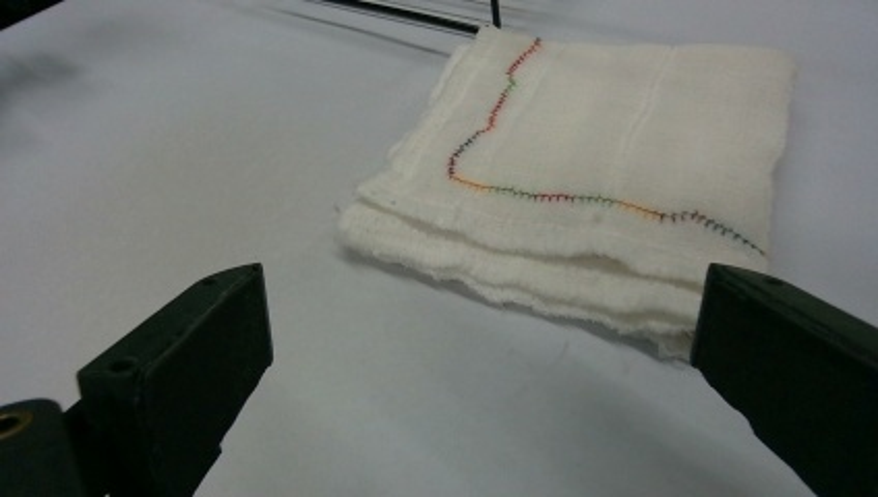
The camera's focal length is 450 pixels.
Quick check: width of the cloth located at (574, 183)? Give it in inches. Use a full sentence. The true width of the cloth located at (574, 183) is 5.4 inches.
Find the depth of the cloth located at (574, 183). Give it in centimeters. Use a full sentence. In camera coordinates, the cloth located at (574, 183) has a depth of 16.0 centimeters.
